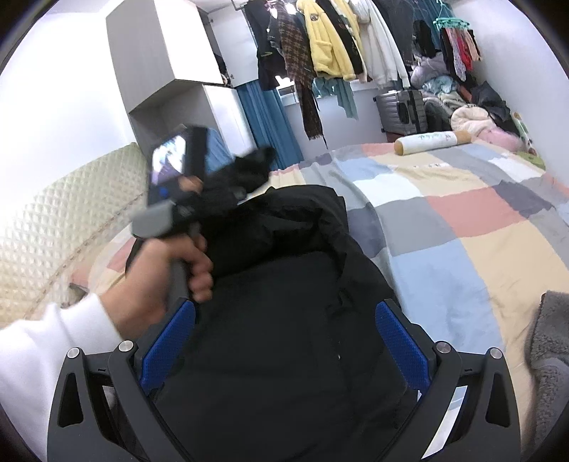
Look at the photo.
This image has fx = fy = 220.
Need depth of pixel <302, 124> from the camera.
(1) 4047 mm (2) 2023 mm

(2) 2023 mm

Need depth of pixel <206, 118> from the camera.
(1) 1328 mm (2) 248 mm (3) 434 mm (4) 759 mm

(1) 1328 mm

Need depth of pixel <359, 139> from the camera.
(1) 2043 mm (2) 1228 mm

(1) 2043 mm

Need depth of pixel <290, 236> from the camera.
(1) 127 mm (2) 203 mm (3) 80 mm (4) 325 mm

(4) 325 mm

Need depth of pixel <288, 320> from the camera.
(1) 86 mm (2) 244 mm (3) 122 mm (4) 173 mm

(2) 244 mm

Need depth of pixel <391, 217> from the camera.
(1) 684 mm (2) 403 mm

(2) 403 mm

Pixel <264, 157> is how far from the camera?
(1) 332 mm (2) 584 mm

(1) 332 mm

